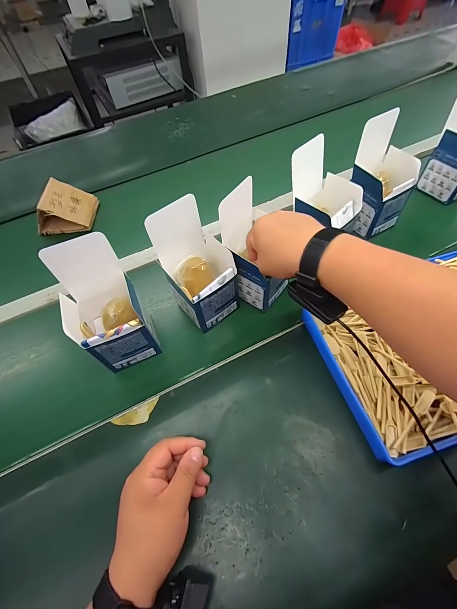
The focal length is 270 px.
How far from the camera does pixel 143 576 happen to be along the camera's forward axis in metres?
0.239

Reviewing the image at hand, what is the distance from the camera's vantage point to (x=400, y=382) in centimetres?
35.0

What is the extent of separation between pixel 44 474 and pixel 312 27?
8.910 ft

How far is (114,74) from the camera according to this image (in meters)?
1.650

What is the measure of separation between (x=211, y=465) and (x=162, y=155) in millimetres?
762

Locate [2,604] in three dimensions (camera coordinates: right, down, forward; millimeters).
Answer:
(-265, 352, 322)

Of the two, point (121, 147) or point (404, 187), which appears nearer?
point (404, 187)

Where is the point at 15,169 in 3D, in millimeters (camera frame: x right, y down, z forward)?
(-643, -407, 827)

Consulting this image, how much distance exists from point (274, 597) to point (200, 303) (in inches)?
13.10

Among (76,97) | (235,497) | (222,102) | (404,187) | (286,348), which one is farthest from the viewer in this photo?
(76,97)

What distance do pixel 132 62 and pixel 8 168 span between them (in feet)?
4.287

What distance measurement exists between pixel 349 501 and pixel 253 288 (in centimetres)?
29.6

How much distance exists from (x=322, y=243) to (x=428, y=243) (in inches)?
20.42

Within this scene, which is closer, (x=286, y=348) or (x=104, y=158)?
(x=286, y=348)

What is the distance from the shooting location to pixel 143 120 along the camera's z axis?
87.5 cm

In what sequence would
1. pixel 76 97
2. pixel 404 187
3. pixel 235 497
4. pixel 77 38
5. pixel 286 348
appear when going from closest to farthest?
1. pixel 235 497
2. pixel 286 348
3. pixel 404 187
4. pixel 77 38
5. pixel 76 97

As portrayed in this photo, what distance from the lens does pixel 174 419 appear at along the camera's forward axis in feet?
1.272

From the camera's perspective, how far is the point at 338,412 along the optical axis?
0.371 m

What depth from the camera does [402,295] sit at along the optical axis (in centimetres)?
23.9

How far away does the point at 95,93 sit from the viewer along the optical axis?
195.8 cm

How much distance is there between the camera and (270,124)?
32.62 inches

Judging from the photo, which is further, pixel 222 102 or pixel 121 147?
pixel 222 102

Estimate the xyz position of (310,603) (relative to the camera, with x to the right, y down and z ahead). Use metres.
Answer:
(0.083, 0.304, 0.279)
